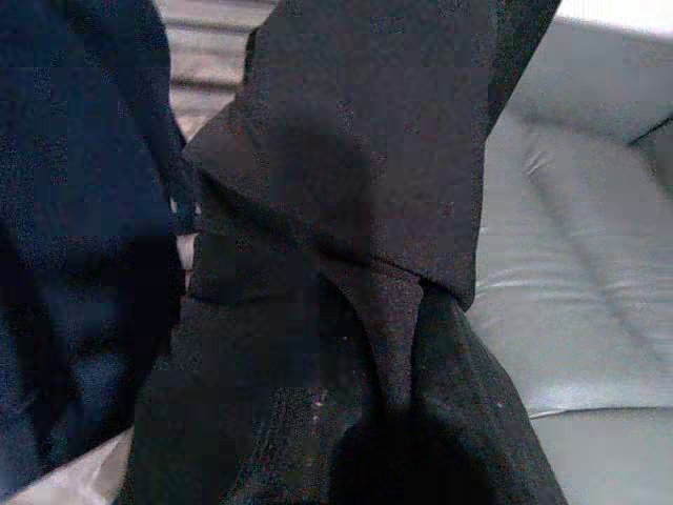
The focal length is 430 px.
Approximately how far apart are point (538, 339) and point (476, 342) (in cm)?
51.0

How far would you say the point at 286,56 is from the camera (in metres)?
0.085

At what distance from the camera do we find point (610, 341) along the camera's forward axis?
542 millimetres

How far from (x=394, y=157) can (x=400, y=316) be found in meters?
0.031

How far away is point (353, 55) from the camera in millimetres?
84

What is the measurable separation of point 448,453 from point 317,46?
0.075 metres

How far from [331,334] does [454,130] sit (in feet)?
0.161

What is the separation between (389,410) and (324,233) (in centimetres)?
3.3

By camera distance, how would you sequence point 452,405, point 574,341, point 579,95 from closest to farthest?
point 452,405 < point 574,341 < point 579,95

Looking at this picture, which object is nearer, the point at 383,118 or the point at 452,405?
the point at 452,405

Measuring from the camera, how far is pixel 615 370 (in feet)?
1.664

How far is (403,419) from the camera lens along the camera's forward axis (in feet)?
0.204

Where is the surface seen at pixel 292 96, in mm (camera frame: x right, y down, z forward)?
(-9, -30, 84)

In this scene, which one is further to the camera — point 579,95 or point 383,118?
point 579,95

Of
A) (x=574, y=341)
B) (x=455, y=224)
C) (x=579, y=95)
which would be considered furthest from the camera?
(x=579, y=95)

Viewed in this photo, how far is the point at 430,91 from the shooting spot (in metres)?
0.085

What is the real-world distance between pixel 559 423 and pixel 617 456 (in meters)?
0.060

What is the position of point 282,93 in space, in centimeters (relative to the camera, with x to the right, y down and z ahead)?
(-1.1, -3.0, 8.5)

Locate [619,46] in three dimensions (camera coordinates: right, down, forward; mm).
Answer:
(571, -398, 845)

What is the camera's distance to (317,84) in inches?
3.28

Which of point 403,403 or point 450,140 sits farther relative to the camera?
point 450,140

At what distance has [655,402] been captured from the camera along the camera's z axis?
495 millimetres

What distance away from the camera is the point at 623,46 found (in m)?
0.846
